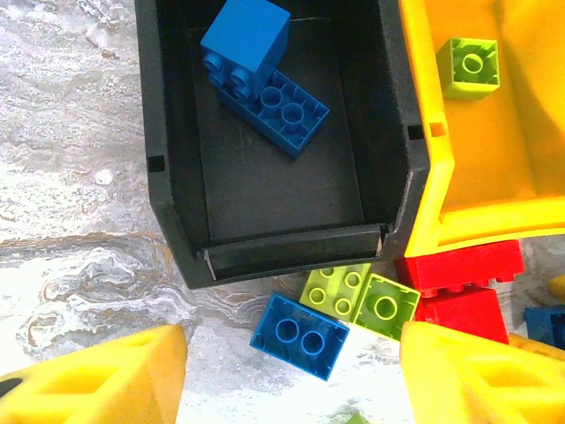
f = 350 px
Question: Sorting the image centre and the black container located at <154, 132> by x descending, which comes first, the centre or the object?
Answer: the centre

Question: Which direction should the lime lego located at <468, 66> be nudged, right or left, to bring it sideways toward the blue lego located at <299, 334> in the picture?
Answer: left

Question: If we cropped this photo down to only its right half, would the part of the yellow container located at <441, 177> still be in it?
Answer: yes

